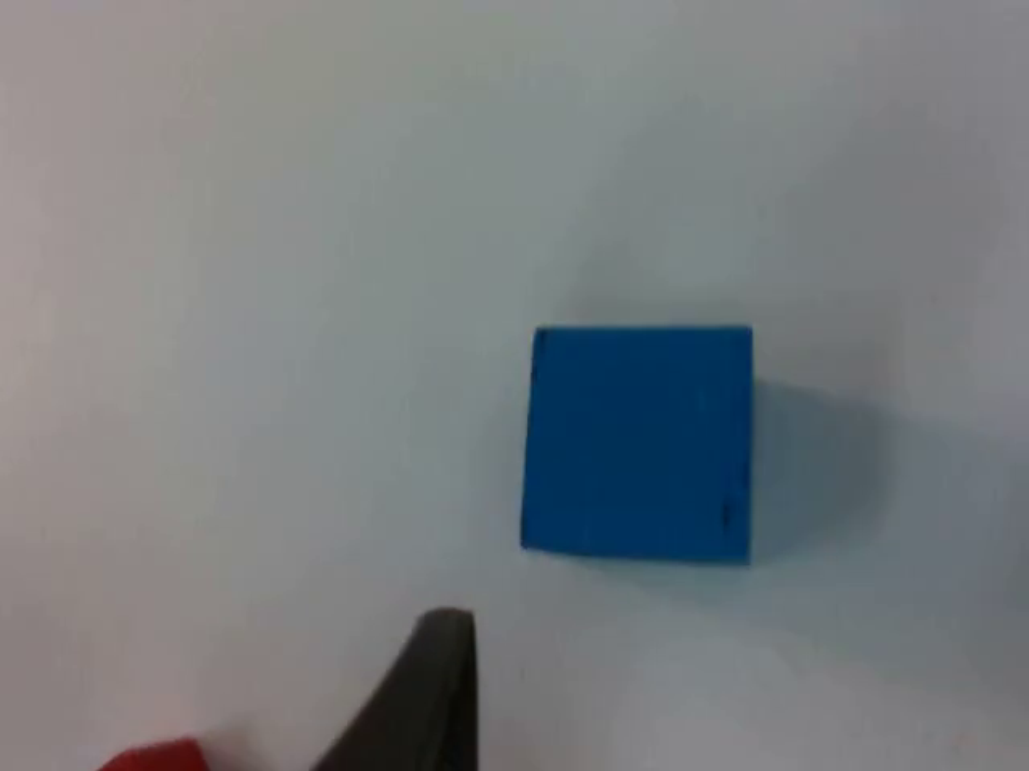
Prompt: The blue cube — depth?
A: 0.140 metres
B: 0.088 metres
C: 0.221 metres
Response: C

Prompt: Is the blue cube's width under 0.03 metres?
A: No
B: Yes
Response: A

